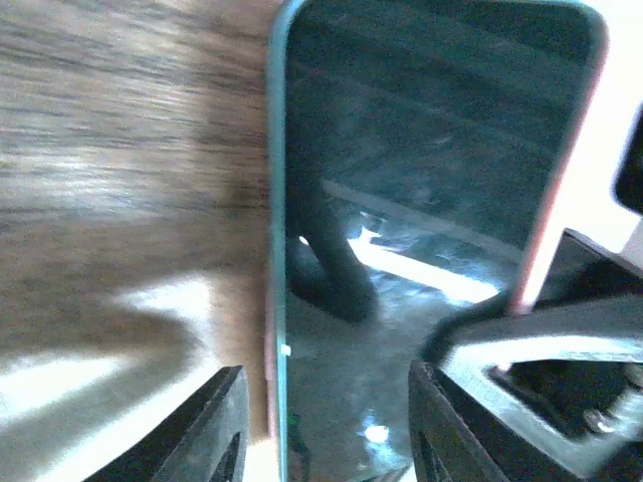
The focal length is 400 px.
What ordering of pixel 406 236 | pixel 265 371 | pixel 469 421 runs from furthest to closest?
pixel 265 371
pixel 406 236
pixel 469 421

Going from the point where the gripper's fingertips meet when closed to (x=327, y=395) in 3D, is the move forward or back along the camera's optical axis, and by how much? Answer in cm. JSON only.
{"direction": "forward", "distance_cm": 1.8}

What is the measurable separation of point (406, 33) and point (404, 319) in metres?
0.07

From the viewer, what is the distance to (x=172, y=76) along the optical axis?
0.219ft

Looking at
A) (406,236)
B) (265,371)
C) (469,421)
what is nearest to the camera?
(469,421)

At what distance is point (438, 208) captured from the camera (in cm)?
9.3

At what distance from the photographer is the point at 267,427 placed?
137mm

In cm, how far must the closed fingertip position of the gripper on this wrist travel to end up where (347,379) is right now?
1.8

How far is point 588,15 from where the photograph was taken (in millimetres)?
81

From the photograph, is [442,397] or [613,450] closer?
[442,397]

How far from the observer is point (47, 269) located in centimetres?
6.3

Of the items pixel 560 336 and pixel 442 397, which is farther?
pixel 560 336

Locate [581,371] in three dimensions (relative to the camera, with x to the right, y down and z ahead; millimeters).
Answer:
(88, 44, 134)

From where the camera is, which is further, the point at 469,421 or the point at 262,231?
the point at 262,231

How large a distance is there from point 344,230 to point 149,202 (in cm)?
4.1

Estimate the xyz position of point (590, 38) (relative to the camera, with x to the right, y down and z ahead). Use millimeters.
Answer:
(57, -44, 83)

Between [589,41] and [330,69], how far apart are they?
0.06 meters

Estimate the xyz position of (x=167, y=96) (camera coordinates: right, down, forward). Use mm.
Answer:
(-27, -25, 67)

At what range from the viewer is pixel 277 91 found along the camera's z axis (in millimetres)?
76

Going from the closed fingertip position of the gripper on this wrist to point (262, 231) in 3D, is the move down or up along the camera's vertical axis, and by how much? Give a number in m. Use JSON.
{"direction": "up", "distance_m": 0.038}

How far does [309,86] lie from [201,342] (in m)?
0.07

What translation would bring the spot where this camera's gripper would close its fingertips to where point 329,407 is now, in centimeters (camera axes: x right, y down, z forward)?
(0.0, 1.3, 2.1)

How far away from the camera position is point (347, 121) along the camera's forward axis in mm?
80

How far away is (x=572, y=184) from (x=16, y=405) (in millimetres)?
125

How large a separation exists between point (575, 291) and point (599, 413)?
4.0cm

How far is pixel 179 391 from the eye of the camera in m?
0.10

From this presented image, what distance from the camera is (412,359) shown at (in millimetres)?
114
